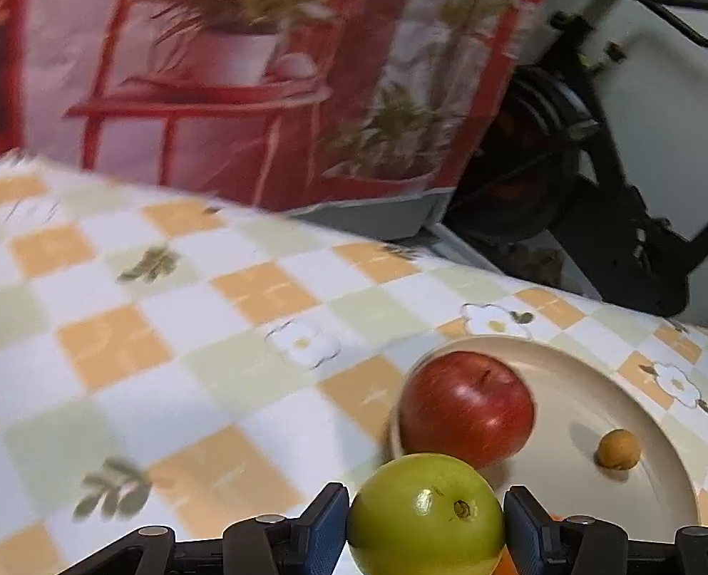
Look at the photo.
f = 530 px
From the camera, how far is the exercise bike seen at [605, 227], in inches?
The z-distance from the camera to the exercise bike seen at [605, 227] is 47.2 in.

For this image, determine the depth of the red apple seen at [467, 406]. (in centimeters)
From the lens, the red apple seen at [467, 406] is about 23.5 cm away.

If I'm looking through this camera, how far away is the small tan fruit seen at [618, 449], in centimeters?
In camera coordinates, the small tan fruit seen at [618, 449] has a depth of 28.7 cm.

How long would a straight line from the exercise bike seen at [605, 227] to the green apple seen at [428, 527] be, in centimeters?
The green apple seen at [428, 527] lies at a distance from the exercise bike seen at [605, 227] of about 124.4 cm.

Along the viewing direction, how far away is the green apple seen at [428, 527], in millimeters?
Looking through the camera, the green apple seen at [428, 527] is about 126 mm away.

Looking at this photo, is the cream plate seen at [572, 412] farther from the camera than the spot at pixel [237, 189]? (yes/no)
no

